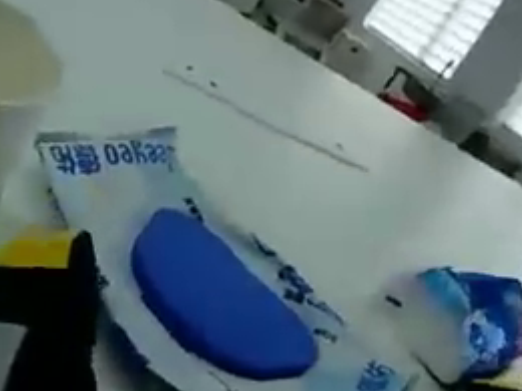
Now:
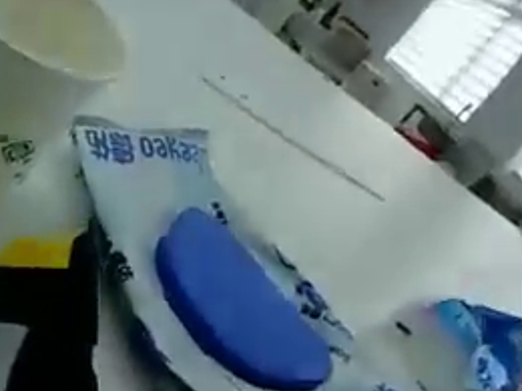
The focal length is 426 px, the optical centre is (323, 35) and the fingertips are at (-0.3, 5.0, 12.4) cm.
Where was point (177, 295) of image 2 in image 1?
[154, 297]
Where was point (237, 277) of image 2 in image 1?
[215, 271]
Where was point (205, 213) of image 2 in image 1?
[179, 211]
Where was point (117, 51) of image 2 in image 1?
[55, 73]
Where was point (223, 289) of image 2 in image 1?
[201, 285]
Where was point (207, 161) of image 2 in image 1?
[176, 158]
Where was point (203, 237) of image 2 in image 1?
[178, 236]
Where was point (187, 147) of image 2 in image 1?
[153, 148]
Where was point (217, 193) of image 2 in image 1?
[190, 189]
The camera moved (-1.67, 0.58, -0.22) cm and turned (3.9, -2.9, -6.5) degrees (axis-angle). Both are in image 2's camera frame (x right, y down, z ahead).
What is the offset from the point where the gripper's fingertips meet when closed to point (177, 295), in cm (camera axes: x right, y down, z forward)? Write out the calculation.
In image 1: (154, 297)
Lens distortion: too large to triangulate
Depth by eye ≈ 14.0 cm
Right of the camera ≈ -5.9 cm
Down from the camera ≈ 10.4 cm
From the fingertips = (right, down, depth) - fingertips = (-5.9, 10.4, 14.0) - (-0.3, 5.0, 12.4) = (-5.6, 5.4, 1.6) cm
Between the fingers? no
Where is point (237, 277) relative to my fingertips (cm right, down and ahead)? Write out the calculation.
In image 1: (215, 271)
Lens distortion: too large to triangulate
Depth by eye ≈ 17.8 cm
Right of the camera ≈ -4.1 cm
Down from the camera ≈ 11.6 cm
From the fingertips = (right, down, depth) - fingertips = (-4.1, 11.6, 17.8) - (-0.3, 5.0, 12.4) = (-3.8, 6.6, 5.4) cm
Between the fingers? no
